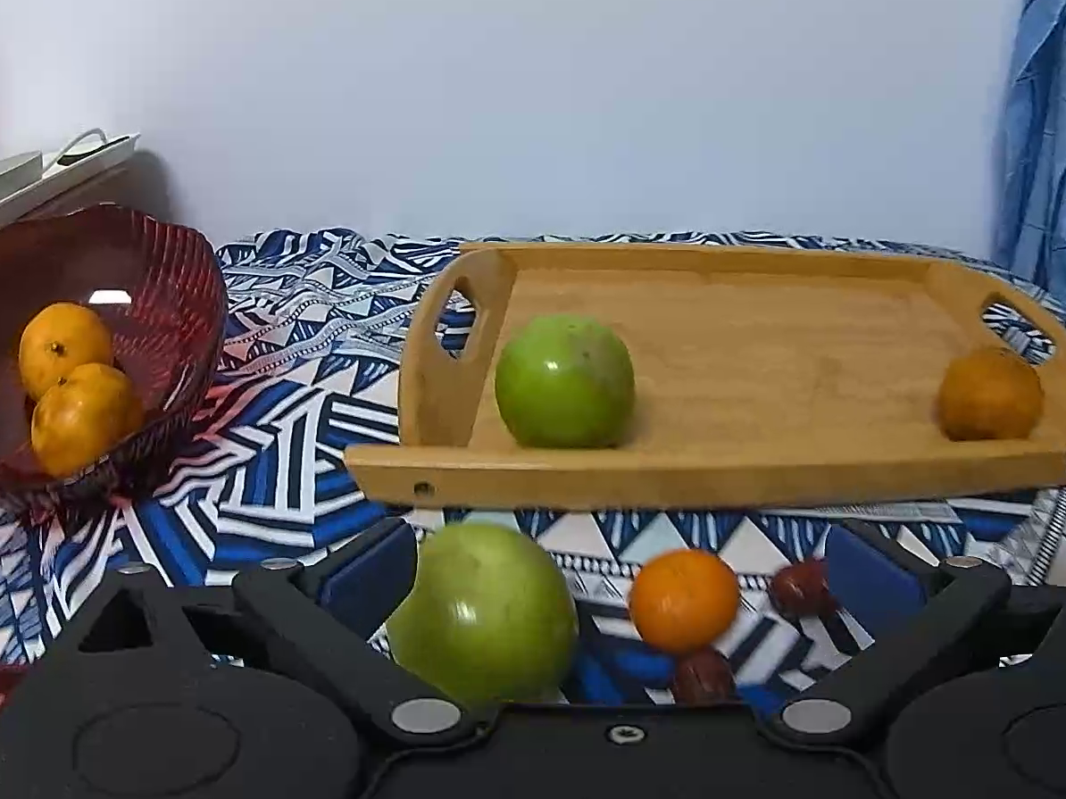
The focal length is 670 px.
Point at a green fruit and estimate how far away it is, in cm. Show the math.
Pixel: (566, 373)
Edges: (495, 381), (634, 381)
Size in pixels = 634 − 495 = 139 px
Actual size ≈ 5.4 cm
Distance = focal length × actual size / size in pixels = 670 × 5.4 / 139 = 26.0 cm
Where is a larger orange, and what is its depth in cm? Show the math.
Pixel: (685, 590)
Edges: (633, 620), (736, 580)
Size in pixels = √((736 − 633)² + (620 − 580)²) = 110 px
Actual size ≈ 3.4 cm
Distance = focal length × actual size / size in pixels = 670 × 3.4 / 110 = 20.7 cm
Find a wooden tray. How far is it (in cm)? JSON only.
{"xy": [789, 373], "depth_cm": 34.2}
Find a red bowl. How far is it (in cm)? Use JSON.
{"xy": [149, 276], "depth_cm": 32.8}
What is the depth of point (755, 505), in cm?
25.7
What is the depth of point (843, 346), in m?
0.372
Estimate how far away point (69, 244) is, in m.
0.306
